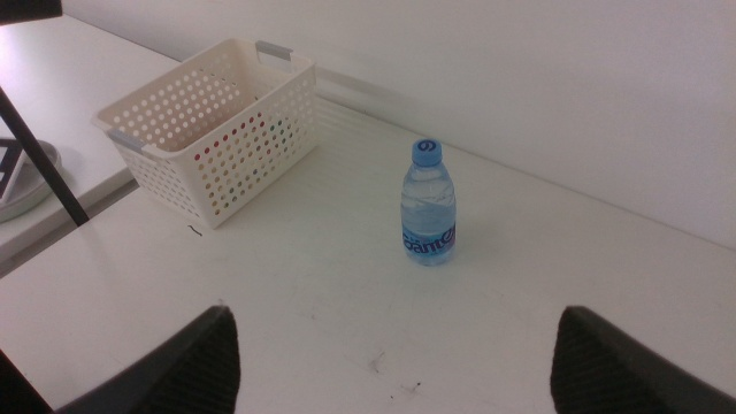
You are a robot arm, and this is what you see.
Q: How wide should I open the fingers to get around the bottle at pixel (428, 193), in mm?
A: roughly 58 millimeters
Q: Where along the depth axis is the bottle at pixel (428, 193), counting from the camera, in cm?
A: roughly 55.3 centimeters
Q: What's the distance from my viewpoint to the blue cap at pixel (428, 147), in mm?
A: roughly 526 millimeters
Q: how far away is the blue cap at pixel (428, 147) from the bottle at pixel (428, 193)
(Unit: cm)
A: roughly 5.4 centimeters
